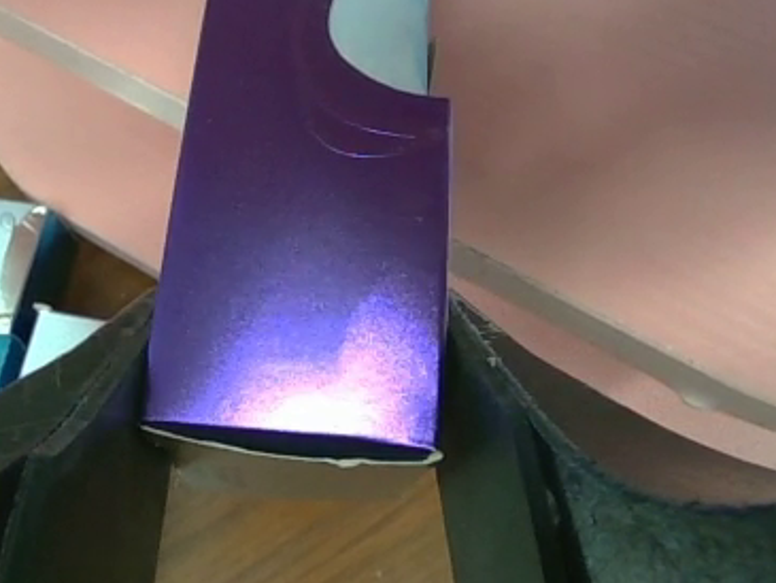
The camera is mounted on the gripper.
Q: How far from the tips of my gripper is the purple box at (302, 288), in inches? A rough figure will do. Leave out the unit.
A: 1
